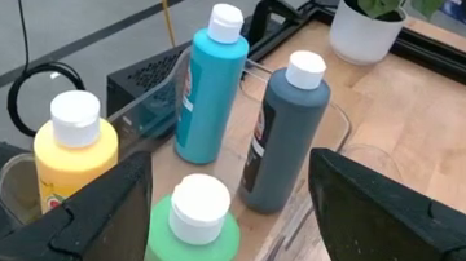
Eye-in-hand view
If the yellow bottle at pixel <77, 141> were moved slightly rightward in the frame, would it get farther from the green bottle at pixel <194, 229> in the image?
no

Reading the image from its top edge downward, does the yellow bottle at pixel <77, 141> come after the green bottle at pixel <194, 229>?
no

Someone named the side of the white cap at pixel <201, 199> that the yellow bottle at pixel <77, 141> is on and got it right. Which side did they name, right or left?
left

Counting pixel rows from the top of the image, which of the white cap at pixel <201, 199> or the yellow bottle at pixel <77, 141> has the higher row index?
the white cap

